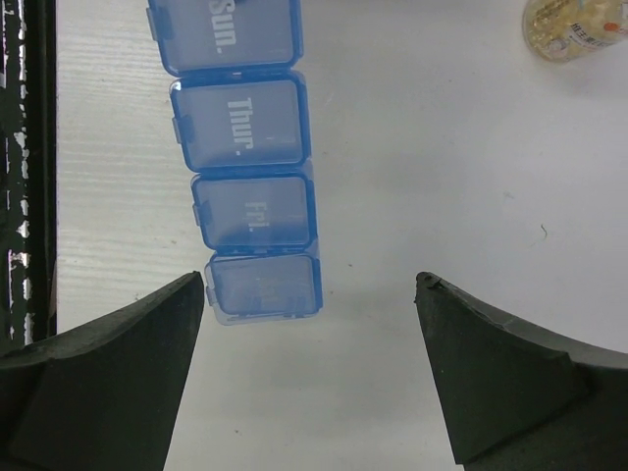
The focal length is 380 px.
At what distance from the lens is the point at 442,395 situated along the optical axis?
0.122m

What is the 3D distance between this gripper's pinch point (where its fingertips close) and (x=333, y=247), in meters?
0.090

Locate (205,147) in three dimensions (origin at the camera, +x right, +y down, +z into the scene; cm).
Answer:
(-3.3, -2.7, 11.6)

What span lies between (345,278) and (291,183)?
0.130 m

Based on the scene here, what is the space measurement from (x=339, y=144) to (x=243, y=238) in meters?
0.122

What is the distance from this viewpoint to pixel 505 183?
0.250 meters

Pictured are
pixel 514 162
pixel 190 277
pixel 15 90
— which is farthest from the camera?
pixel 514 162

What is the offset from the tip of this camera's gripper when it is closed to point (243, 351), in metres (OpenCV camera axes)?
(-0.042, 0.055, 0.088)

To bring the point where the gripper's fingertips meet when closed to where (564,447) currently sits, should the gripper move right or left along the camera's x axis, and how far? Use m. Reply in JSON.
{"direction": "right", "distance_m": 0.046}

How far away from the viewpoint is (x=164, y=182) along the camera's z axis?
220 millimetres

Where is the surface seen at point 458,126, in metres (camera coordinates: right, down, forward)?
(0.092, -0.070, 0.241)

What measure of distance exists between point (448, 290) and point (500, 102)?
0.179m

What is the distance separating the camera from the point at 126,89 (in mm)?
211

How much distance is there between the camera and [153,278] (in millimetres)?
225

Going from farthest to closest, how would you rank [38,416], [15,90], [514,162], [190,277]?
[514,162] > [15,90] > [190,277] > [38,416]

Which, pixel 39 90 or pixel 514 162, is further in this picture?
pixel 514 162

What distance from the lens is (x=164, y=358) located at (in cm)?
11.0

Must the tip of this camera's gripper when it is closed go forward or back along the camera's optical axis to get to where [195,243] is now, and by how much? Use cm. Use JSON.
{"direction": "forward", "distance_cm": 7.7}

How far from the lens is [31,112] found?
0.673ft

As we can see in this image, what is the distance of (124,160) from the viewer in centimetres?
21.5

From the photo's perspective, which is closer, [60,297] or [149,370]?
[149,370]

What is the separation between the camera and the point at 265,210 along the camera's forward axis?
0.126 metres

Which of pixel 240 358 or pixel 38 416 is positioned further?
pixel 240 358

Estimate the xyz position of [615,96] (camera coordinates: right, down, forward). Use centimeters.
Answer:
(20.3, -9.4, 25.5)

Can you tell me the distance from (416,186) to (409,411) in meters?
0.151

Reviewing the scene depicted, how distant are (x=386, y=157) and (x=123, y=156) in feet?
0.505

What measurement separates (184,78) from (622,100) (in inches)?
11.42
